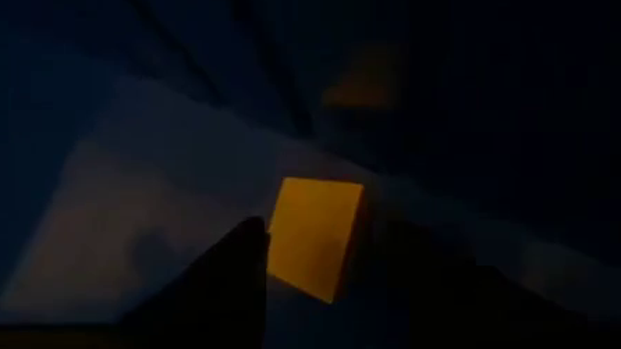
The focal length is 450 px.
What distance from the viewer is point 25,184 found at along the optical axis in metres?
0.17

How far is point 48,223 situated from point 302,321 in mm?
102

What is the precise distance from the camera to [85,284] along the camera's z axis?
6.08 inches

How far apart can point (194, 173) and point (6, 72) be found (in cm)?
10.9

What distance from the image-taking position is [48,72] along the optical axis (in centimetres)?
18.5

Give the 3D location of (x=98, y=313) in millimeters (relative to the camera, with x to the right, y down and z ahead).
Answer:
(-73, 48, 152)

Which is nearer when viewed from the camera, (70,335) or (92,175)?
(70,335)

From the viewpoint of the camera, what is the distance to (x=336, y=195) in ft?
0.43

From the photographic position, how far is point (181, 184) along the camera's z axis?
6.22 inches

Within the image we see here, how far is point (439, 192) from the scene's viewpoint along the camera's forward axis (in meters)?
0.13

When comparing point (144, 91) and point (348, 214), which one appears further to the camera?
point (144, 91)

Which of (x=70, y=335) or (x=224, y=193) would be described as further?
(x=224, y=193)

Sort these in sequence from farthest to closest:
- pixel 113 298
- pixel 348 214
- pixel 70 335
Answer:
pixel 113 298, pixel 348 214, pixel 70 335

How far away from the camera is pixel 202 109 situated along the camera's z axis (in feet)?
0.54

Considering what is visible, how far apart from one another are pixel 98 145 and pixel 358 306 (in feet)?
0.37

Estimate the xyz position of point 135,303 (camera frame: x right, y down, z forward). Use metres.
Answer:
(-0.059, 0.044, 0.151)

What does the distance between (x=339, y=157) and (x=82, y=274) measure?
0.324 ft

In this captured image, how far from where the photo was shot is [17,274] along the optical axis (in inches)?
6.29

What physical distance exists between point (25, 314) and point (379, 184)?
132 mm

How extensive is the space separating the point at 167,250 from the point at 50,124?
0.08m

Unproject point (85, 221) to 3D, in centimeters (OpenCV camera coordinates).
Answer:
(-8.2, 1.7, 16.0)

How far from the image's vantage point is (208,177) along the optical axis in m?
0.16

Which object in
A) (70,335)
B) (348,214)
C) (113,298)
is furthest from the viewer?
(113,298)
